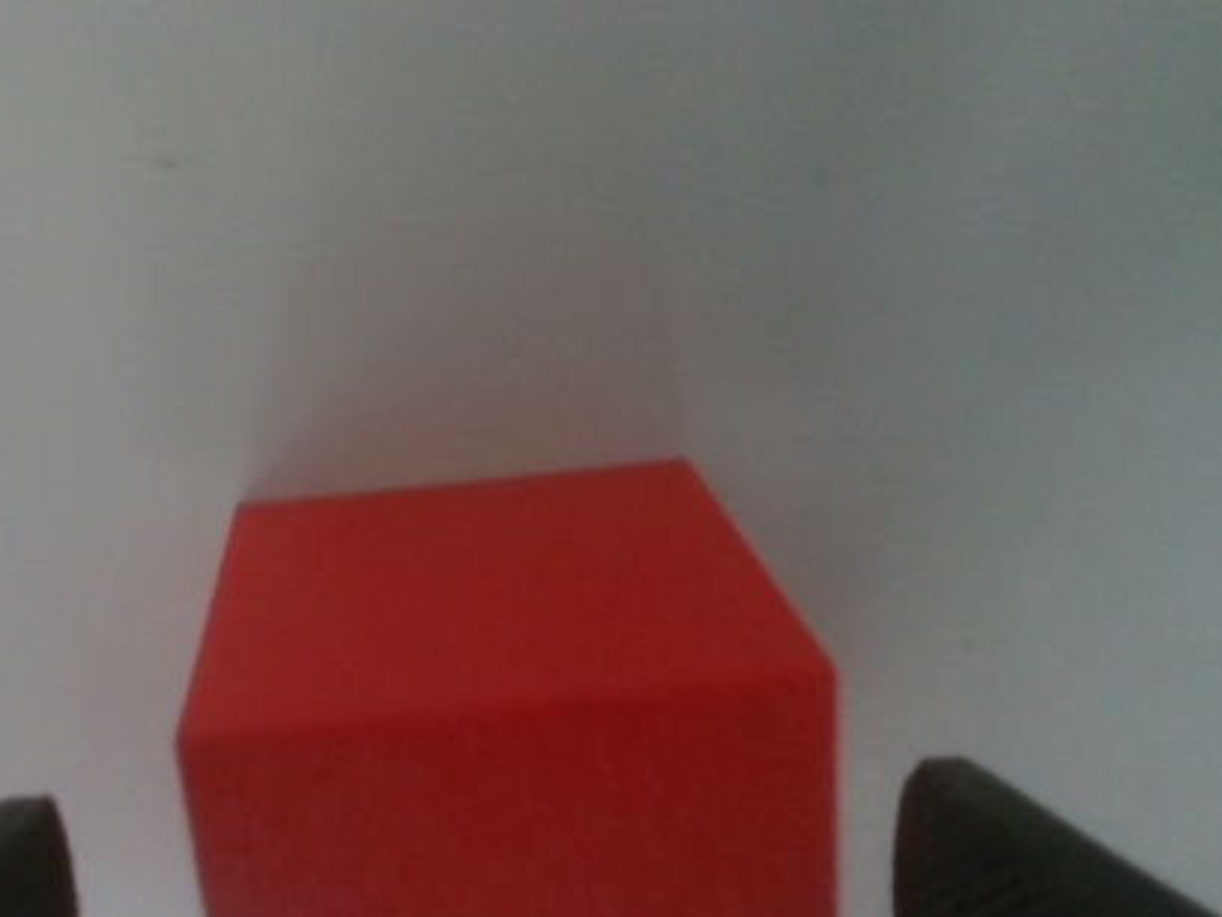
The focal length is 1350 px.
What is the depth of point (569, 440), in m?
0.150
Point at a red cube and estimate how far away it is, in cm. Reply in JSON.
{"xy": [509, 763], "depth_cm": 9.9}
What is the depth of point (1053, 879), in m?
0.093
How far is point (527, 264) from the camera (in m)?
0.143
